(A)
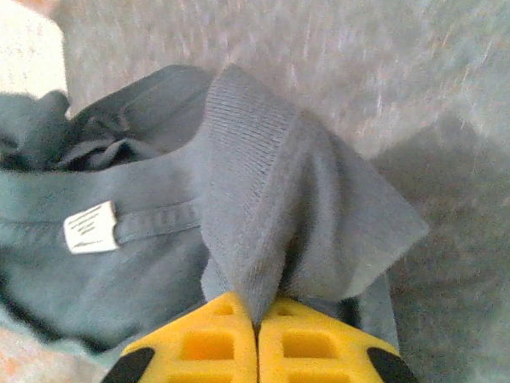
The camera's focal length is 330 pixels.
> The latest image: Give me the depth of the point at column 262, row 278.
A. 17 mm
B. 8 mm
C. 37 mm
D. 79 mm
D. 79 mm
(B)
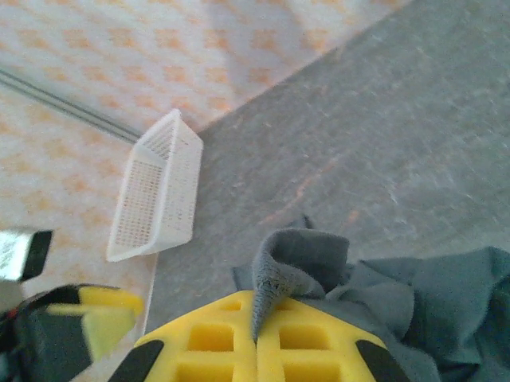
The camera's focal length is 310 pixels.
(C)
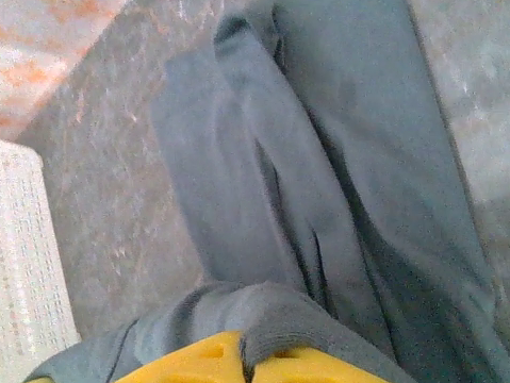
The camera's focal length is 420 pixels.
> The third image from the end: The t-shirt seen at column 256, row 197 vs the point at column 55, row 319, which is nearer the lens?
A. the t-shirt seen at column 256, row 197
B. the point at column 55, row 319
A. the t-shirt seen at column 256, row 197
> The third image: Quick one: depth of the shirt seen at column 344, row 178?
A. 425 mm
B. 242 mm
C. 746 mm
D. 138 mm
B. 242 mm
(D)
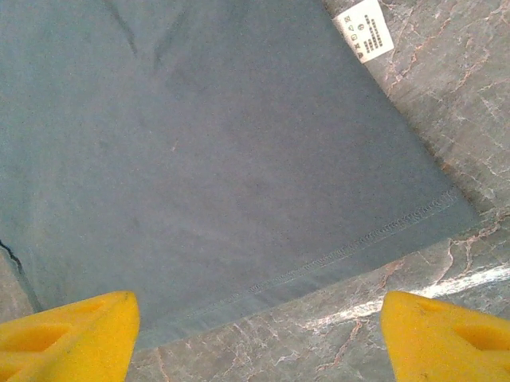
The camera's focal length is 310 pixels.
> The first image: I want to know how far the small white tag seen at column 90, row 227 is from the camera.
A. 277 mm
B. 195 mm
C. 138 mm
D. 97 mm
C. 138 mm
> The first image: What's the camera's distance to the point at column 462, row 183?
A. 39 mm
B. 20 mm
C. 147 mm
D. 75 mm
C. 147 mm
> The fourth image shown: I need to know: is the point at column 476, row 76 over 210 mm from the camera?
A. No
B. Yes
A. No
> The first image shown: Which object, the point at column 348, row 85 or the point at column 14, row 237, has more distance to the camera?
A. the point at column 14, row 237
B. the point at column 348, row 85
B. the point at column 348, row 85
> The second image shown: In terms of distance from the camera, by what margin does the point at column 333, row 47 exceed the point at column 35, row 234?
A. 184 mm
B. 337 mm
B. 337 mm
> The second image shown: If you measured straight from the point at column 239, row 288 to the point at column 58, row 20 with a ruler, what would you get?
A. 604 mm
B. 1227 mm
A. 604 mm
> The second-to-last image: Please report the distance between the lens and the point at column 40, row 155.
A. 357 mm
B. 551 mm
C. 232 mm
B. 551 mm
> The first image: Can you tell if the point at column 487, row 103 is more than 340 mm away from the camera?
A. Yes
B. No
B. No
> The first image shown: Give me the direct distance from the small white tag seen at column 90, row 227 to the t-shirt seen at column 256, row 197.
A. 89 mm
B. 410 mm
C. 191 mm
A. 89 mm
